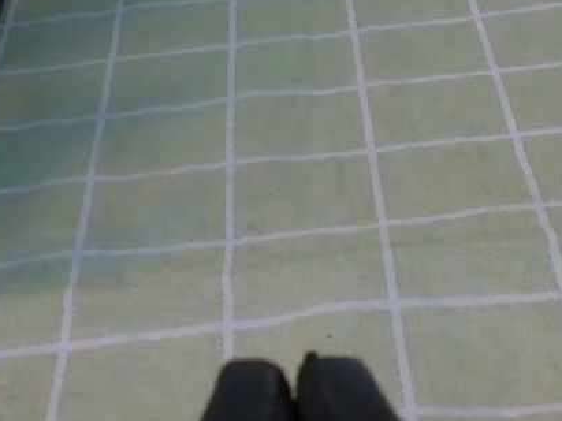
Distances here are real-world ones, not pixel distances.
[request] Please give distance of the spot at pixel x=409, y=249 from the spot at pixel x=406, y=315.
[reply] 2.8 cm
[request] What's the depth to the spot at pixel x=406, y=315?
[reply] 35.4 cm
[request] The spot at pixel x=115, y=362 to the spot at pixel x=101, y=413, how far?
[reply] 1.9 cm
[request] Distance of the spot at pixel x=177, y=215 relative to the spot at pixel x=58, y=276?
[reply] 4.4 cm
